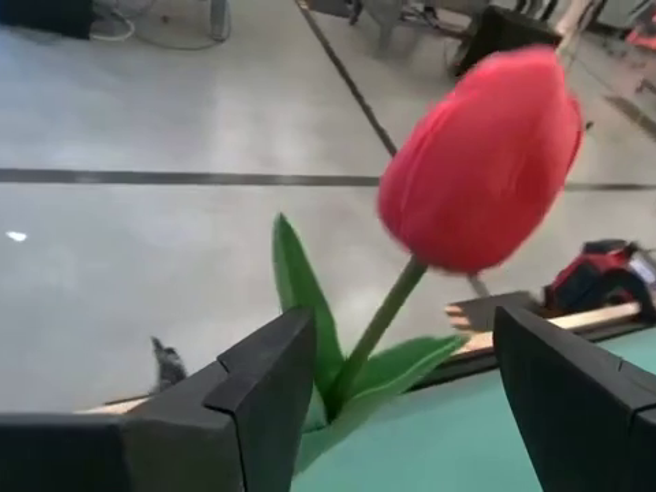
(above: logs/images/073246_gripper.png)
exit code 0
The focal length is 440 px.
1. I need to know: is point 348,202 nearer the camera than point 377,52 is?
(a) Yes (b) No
a
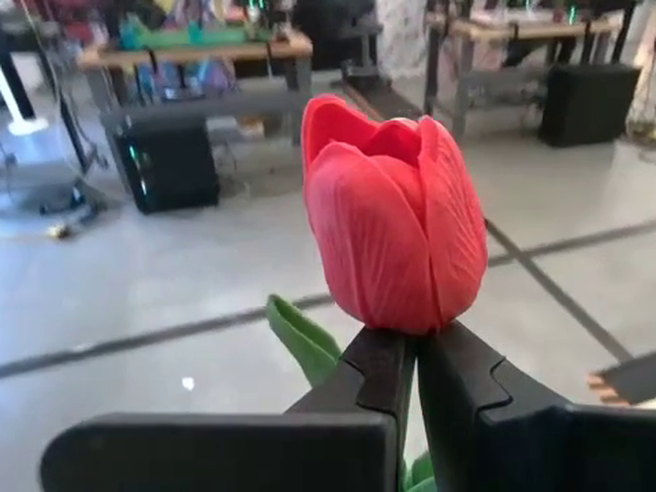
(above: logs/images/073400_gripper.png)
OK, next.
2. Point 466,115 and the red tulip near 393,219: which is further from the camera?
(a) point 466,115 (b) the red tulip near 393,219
a
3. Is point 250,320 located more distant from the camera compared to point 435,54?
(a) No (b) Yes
a
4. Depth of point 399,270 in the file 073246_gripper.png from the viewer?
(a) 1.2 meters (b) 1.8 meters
b
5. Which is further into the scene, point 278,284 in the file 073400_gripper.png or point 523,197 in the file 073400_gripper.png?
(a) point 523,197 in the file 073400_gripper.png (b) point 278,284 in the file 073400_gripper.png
a
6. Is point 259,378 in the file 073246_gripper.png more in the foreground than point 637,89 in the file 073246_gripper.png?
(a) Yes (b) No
a
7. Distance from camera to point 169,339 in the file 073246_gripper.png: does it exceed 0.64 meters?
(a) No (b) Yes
b
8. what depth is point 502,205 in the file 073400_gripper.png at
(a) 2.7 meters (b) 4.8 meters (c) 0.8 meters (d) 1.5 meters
a
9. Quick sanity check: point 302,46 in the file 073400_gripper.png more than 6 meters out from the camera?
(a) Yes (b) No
b
